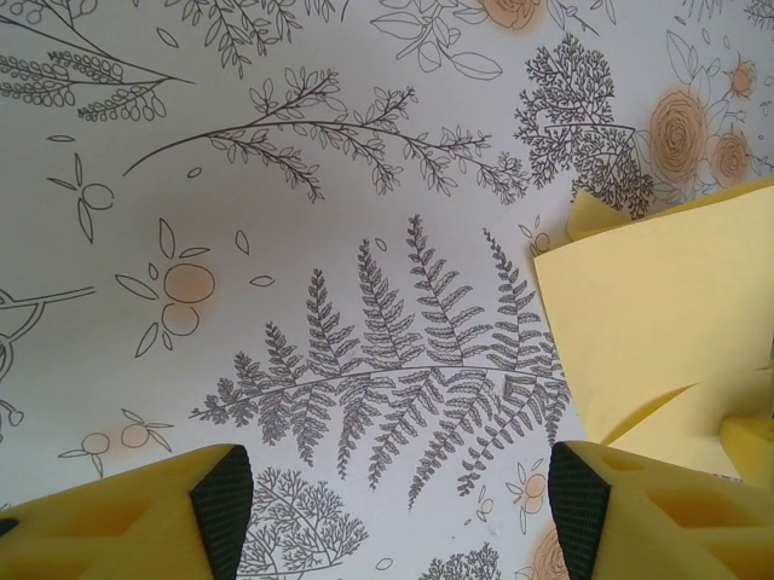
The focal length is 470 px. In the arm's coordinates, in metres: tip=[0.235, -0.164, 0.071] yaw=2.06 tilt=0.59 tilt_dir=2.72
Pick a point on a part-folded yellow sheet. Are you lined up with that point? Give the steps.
Part-folded yellow sheet: at (659, 302)
Spot straight below the gripper: (309, 386)
Offset right in the picture ≈ 0.145 m
Offset up in the picture ≈ 0.017 m
Picture right, in the arm's axes = (cos(yaw), sin(yaw)) = (cos(2.06), sin(2.06)) = (-0.470, 0.883)
Picture up, in the arm's axes = (-sin(yaw), cos(yaw)) = (-0.883, -0.470)
Move = offset right × picture right + offset up × picture up = 0.145 × (-0.470, 0.883) + 0.017 × (-0.883, -0.470) = (-0.083, 0.120) m
Goal = tip + move = (0.235, -0.164) + (-0.083, 0.120) = (0.152, -0.044) m
Length of the move = √((-0.083)² + 0.120²) = 0.146 m
Lined up (within 0.02 m)? 0.146 ≥ 0.02, so no
